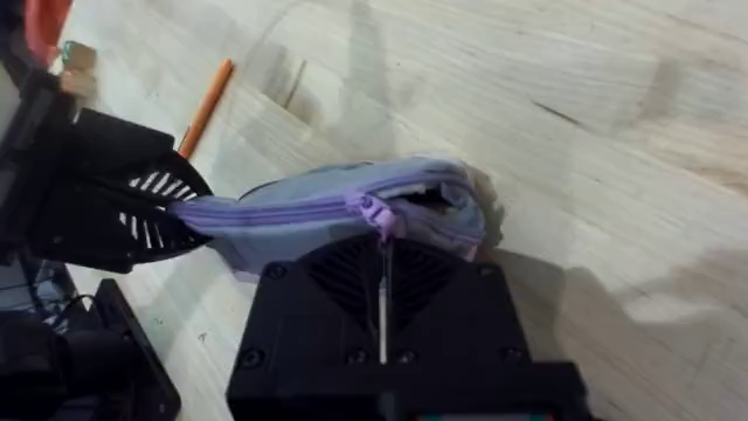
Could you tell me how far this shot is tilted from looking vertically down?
36 degrees
